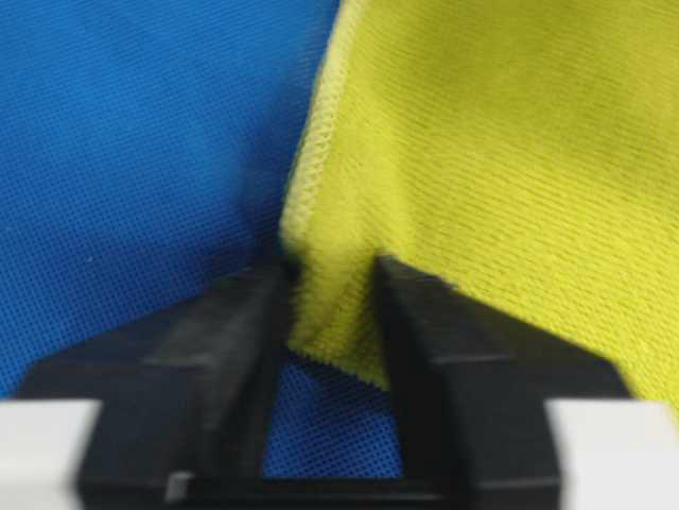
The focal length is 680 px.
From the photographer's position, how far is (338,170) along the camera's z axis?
156mm

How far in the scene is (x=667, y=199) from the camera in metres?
0.159

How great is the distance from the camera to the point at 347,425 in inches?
5.21

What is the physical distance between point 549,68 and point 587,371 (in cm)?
10.8

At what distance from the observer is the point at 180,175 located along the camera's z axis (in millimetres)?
147

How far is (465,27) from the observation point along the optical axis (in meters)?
0.169

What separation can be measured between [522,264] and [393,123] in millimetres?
45

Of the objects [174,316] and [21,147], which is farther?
[21,147]

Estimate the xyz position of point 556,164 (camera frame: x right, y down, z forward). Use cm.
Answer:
(5.5, -2.1, 16.1)

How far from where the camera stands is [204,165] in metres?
0.148

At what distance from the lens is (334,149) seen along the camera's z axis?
0.157 metres

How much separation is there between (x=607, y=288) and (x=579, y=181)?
1.03 inches

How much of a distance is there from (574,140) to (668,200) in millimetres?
26

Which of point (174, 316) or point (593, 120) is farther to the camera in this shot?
point (593, 120)

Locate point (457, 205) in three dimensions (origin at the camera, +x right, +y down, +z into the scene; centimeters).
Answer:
(3.1, -1.1, 15.9)

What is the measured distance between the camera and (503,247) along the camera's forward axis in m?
0.157

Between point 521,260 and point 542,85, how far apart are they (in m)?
0.045

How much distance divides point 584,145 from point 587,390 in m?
0.102

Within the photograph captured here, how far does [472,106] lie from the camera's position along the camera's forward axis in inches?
6.49

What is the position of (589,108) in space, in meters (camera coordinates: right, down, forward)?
(0.064, -0.035, 0.164)

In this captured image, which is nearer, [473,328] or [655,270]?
[473,328]
